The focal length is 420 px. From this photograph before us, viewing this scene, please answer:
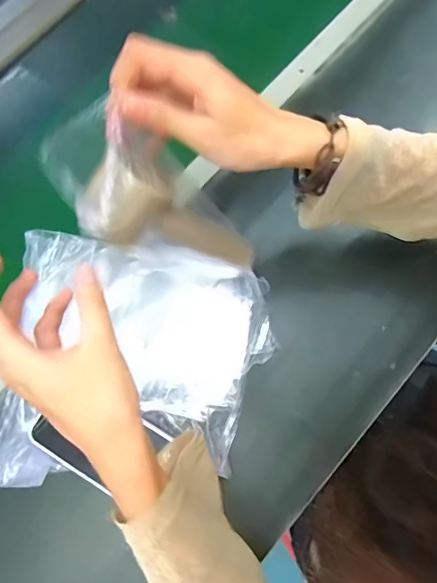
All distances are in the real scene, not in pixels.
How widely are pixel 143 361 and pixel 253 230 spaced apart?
0.187m

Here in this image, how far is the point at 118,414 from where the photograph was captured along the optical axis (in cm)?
24.9

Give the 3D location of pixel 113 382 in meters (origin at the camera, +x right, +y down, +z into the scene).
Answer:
(-0.063, 0.055, 0.253)

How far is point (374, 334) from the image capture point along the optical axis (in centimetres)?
44.3

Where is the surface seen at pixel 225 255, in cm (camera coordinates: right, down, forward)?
(0.7, -3.3, 38.2)

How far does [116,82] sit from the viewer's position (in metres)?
0.261

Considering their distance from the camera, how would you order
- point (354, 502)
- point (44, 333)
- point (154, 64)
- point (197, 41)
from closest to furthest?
point (154, 64)
point (44, 333)
point (354, 502)
point (197, 41)

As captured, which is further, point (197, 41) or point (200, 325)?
point (197, 41)

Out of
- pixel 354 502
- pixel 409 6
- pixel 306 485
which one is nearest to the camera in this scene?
pixel 354 502

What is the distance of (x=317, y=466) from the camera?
399mm

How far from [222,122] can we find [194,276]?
0.212 metres

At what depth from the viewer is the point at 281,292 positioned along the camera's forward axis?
0.458 metres

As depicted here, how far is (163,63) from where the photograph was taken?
0.256 meters

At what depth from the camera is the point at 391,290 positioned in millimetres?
454

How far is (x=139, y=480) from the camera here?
0.801 ft

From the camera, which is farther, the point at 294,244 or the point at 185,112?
the point at 294,244

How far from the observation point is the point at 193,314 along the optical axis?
1.510 feet

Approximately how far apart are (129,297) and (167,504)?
0.805 ft

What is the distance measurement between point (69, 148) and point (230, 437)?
299 millimetres

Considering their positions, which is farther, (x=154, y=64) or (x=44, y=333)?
(x=44, y=333)

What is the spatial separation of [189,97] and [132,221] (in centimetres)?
9.2

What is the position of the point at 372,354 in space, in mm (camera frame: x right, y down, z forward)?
(161, 66, 437)

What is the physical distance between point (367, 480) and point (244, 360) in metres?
0.158
